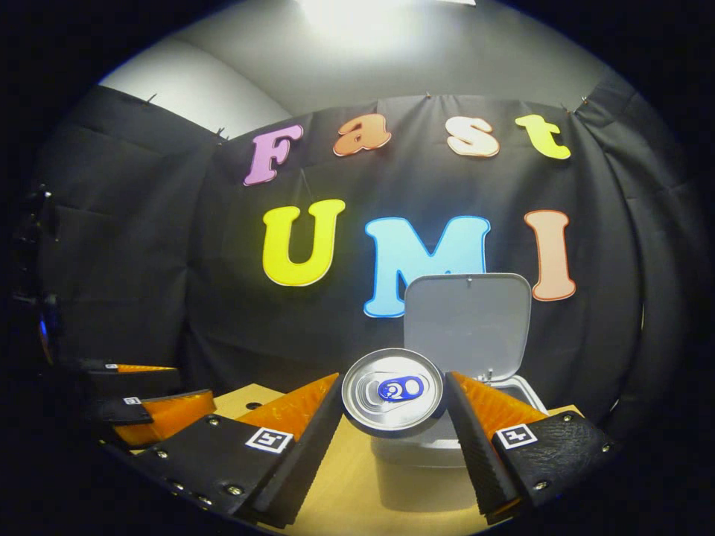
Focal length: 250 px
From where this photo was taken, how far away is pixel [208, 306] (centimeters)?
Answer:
75.7 cm.
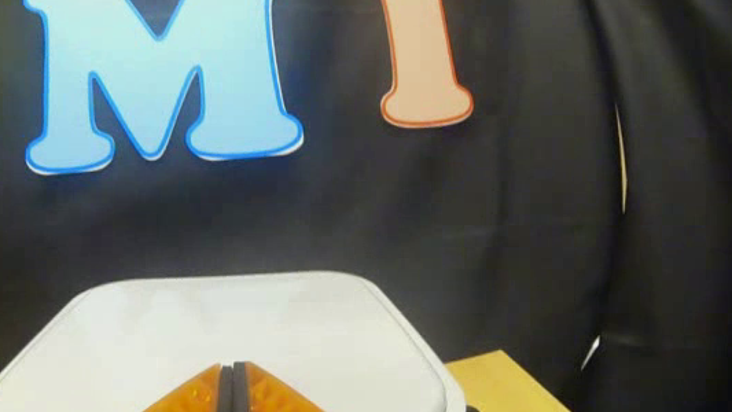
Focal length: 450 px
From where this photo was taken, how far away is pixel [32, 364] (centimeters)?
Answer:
15.0 cm.
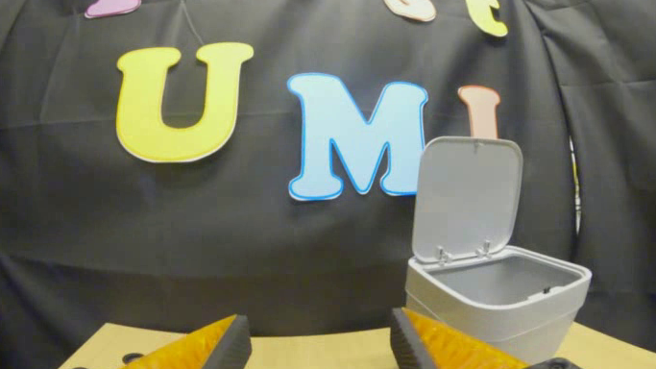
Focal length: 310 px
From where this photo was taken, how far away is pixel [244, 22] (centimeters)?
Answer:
62.7 cm.
